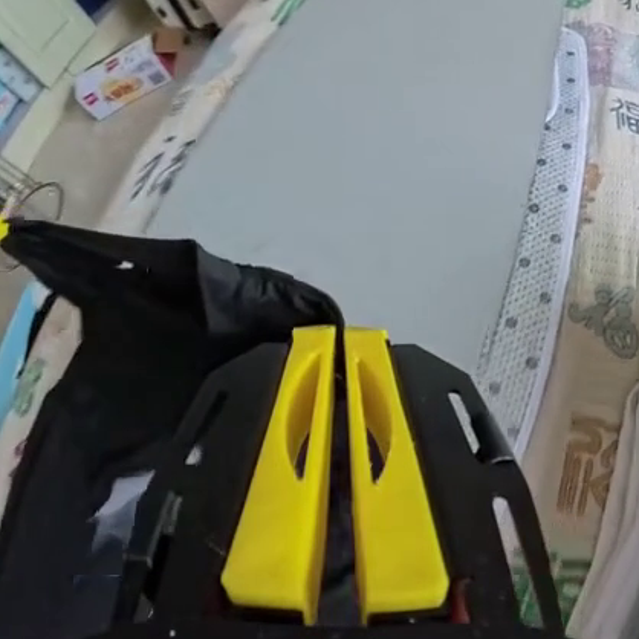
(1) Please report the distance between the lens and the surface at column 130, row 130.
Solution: 144.5 cm
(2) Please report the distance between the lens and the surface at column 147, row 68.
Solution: 139.7 cm
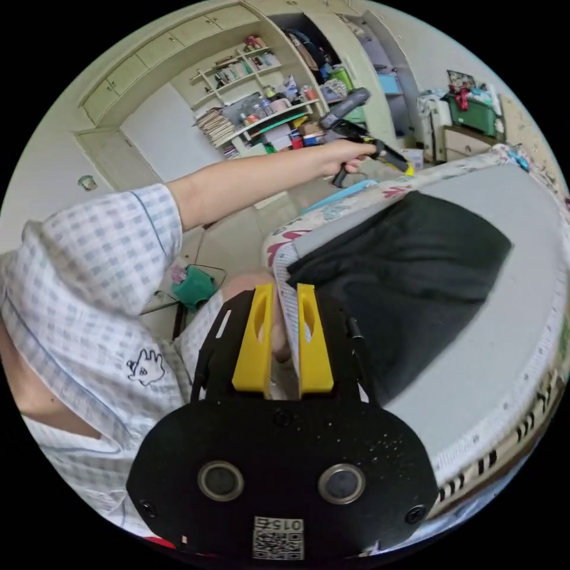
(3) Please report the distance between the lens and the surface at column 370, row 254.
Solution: 24.5 cm
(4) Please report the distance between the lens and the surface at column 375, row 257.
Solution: 23.5 cm
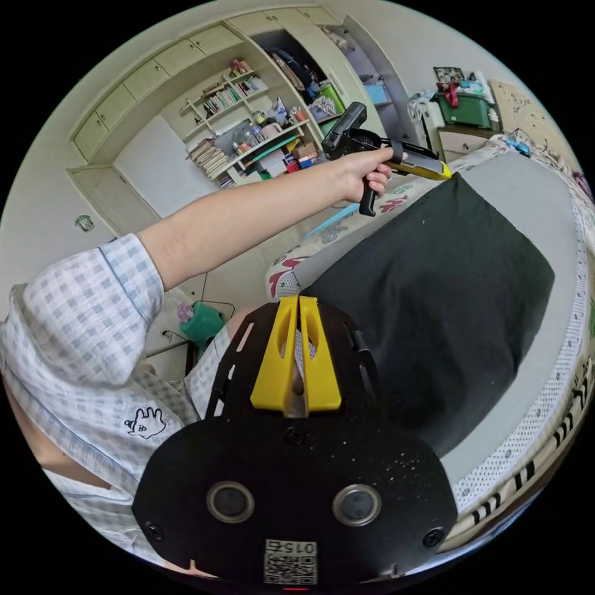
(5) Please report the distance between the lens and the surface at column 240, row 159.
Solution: 128.8 cm
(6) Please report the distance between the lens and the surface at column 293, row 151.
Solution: 150.7 cm
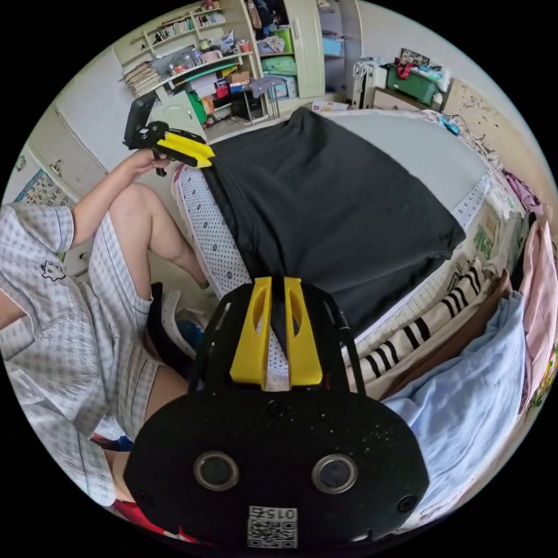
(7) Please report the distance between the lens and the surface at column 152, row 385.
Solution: 25.6 cm
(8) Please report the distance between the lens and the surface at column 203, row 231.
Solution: 25.6 cm
